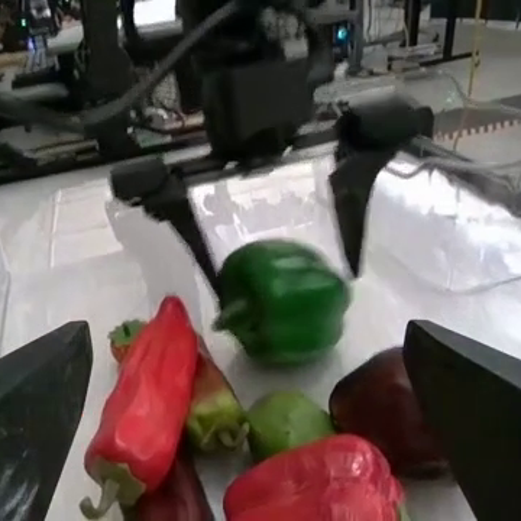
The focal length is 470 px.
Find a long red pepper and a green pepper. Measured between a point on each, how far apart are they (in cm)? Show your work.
Long red pepper: at (146, 394), depth ~ 23.2 cm
Green pepper: at (282, 301), depth ~ 27.9 cm
Difference in the image plane ~ 8.6 cm
Depth difference = 27.9 - 23.2 = 4.7 cm
Total distance = sqrt(difference in the image plane**2 + depth difference**2) = sqrt(8.6**2 + 4.7**2) = 9.8 cm
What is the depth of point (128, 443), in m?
0.207
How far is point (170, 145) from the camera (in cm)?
71.5
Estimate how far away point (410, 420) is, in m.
0.217
